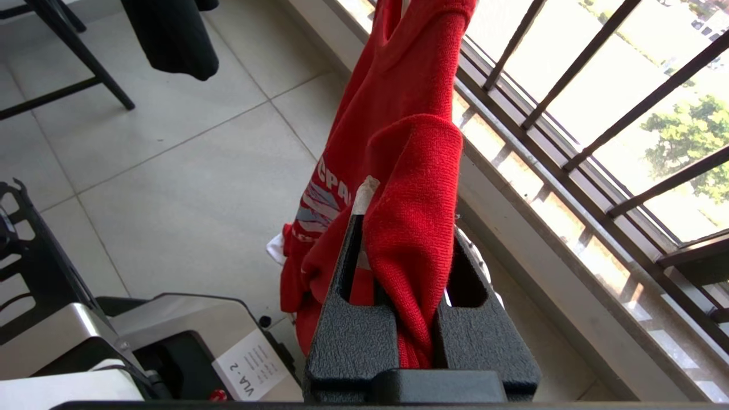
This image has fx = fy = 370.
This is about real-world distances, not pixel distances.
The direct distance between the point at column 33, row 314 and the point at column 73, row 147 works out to 80.1 centimeters.
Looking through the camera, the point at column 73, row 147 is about 104.2 centimeters away.
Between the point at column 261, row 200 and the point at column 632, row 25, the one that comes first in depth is the point at column 632, row 25.
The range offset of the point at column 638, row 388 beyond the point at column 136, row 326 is 15.9 centimeters.
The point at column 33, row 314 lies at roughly 44.1 centimeters from the camera.
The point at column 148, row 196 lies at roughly 99.6 centimeters from the camera.
